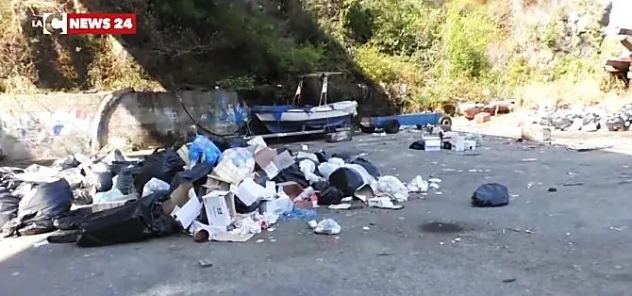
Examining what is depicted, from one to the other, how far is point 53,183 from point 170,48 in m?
8.12

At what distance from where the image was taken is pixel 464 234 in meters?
5.39

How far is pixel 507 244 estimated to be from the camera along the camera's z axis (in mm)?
5039

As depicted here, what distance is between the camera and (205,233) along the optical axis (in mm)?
5441

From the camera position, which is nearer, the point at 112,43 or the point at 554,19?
the point at 112,43

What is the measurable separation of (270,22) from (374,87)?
3.30m

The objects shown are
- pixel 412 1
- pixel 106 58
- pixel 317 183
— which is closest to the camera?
pixel 317 183

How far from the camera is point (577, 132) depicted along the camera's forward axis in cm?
1383

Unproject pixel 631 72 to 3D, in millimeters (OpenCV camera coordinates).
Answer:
(7583, -1825, 15562)

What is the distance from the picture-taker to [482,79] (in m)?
18.5

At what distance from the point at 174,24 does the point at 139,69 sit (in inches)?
64.3

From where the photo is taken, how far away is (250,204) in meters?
5.87

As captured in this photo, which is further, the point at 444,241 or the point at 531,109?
the point at 531,109

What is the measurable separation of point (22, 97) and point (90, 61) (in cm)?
225

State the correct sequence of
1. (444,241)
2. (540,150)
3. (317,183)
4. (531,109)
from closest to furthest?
(444,241) → (317,183) → (540,150) → (531,109)

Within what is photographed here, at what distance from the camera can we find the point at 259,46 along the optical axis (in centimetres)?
1490

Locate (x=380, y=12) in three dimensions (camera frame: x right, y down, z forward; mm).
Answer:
(1918, -4017, 19219)

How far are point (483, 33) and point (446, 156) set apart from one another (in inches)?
422

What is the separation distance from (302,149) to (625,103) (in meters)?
8.48

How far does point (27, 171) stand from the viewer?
307 inches

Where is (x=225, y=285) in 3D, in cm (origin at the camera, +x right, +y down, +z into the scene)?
(-59, 90, 423)

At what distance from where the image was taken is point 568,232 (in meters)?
5.35

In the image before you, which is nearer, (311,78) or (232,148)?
(232,148)
